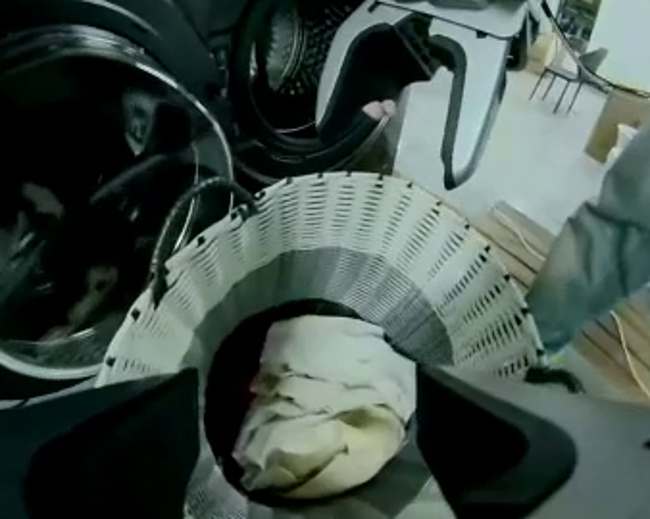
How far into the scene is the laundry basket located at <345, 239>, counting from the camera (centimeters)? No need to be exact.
approximately 43 cm
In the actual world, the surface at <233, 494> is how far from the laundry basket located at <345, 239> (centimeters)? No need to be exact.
approximately 39 cm
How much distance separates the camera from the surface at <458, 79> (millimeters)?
approximately 138 mm
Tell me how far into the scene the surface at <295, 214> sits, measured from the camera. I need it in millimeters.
approximately 360 mm
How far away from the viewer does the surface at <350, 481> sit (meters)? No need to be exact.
approximately 0.33 m
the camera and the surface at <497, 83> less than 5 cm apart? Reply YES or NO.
NO
